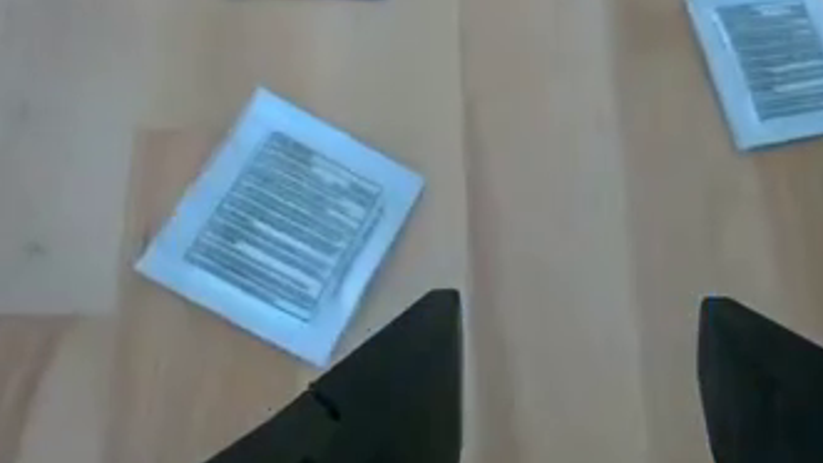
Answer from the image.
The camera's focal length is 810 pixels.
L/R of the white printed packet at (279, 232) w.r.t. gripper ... left
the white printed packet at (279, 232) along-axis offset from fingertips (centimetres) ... 9
